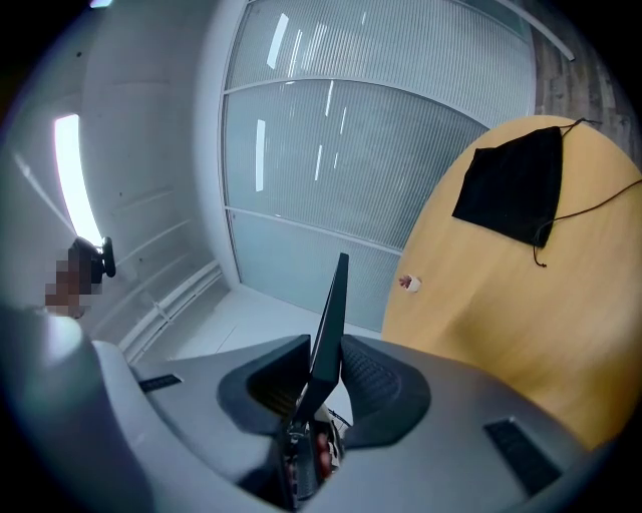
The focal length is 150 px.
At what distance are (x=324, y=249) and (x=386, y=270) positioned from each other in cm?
58.0

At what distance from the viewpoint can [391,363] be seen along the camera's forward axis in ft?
0.21

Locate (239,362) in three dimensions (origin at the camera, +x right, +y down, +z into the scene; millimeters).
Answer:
(-40, 50, 60)

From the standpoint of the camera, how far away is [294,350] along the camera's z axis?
8.3 cm

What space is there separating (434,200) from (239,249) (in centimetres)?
192.5

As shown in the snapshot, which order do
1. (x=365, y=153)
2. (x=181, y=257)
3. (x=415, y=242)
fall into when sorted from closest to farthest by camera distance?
(x=415, y=242)
(x=365, y=153)
(x=181, y=257)

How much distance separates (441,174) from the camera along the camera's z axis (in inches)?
30.63

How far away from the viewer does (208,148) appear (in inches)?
43.94

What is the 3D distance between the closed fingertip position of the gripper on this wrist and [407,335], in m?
0.57

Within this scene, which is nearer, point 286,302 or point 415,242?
point 415,242

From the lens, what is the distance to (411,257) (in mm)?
722

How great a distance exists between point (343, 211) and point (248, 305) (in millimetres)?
1821

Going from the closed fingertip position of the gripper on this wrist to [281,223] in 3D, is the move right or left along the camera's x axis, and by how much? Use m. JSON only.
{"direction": "left", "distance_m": 0.370}

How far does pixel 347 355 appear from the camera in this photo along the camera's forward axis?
95 millimetres

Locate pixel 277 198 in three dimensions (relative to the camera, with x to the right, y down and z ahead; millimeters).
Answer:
(-390, -525, 1228)

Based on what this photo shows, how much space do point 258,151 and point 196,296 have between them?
6.268 feet

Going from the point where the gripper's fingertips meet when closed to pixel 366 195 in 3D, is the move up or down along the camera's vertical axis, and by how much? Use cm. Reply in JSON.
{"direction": "up", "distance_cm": 51.2}

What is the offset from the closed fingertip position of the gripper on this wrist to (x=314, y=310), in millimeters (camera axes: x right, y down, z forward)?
(-99, 602, 1809)

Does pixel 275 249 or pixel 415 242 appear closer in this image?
pixel 415 242

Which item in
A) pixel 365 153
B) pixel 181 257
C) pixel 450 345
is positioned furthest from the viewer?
pixel 181 257

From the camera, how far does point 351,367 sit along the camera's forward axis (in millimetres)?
89

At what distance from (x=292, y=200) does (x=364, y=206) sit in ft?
1.92

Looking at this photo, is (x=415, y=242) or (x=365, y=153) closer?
(x=415, y=242)

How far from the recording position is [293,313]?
6.439ft

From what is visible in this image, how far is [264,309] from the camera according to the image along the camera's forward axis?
1982 millimetres

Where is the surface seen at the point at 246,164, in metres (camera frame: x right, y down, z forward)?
(-0.673, -0.840, 1.131)

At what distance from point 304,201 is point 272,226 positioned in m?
0.43
